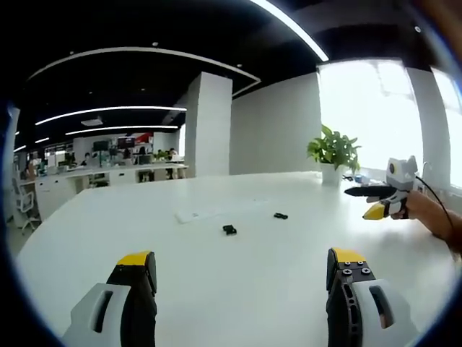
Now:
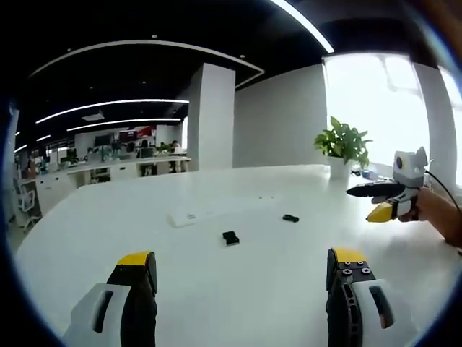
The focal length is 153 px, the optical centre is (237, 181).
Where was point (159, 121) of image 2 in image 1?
[156, 128]
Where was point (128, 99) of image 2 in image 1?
[126, 105]
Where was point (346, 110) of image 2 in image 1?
[340, 117]
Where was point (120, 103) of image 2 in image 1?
[118, 109]
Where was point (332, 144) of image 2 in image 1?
[324, 151]
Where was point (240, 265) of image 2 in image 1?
[238, 250]
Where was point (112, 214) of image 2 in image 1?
[121, 213]
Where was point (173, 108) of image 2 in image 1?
[170, 116]
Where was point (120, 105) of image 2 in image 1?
[119, 112]
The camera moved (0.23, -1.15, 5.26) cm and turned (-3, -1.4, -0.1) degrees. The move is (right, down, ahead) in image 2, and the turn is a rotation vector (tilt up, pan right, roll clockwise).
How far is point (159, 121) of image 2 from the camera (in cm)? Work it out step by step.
Same point in image 1: (156, 128)
Lens distortion: too large to triangulate
Estimated depth: about 473.9 cm
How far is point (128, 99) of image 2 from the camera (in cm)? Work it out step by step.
Same point in image 1: (126, 105)
Lens distortion: too large to triangulate
Estimated depth: about 318.5 cm
